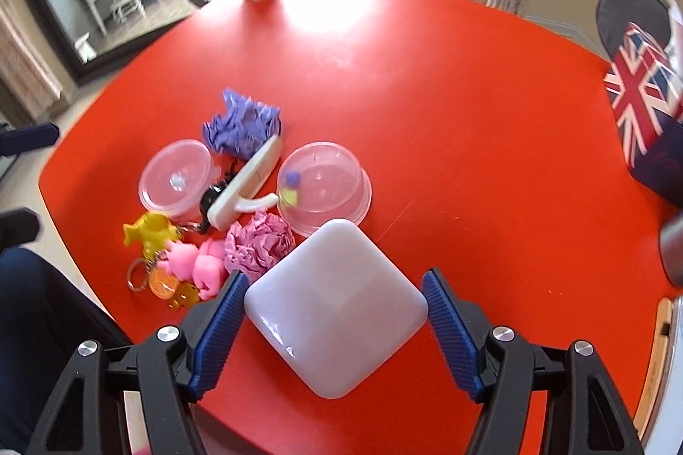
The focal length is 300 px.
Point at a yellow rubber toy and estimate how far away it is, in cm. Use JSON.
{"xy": [151, 234], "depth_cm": 16.8}
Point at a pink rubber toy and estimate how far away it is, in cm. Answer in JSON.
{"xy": [197, 266], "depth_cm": 15.8}
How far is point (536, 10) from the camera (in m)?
0.988
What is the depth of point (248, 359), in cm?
14.4
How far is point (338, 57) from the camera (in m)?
0.270
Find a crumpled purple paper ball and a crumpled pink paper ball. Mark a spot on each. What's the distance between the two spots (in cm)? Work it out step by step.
Crumpled purple paper ball: pixel (244, 129), depth ≈ 19.0 cm
Crumpled pink paper ball: pixel (261, 246), depth ≈ 14.6 cm
Gap in the image plane ≈ 7.4 cm
Depth gap = 19.0 - 14.6 = 4.4 cm
Straight-line distance = √(gap in the image plane² + depth gap²) = √(7.4² + 4.4²) = 8.6 cm
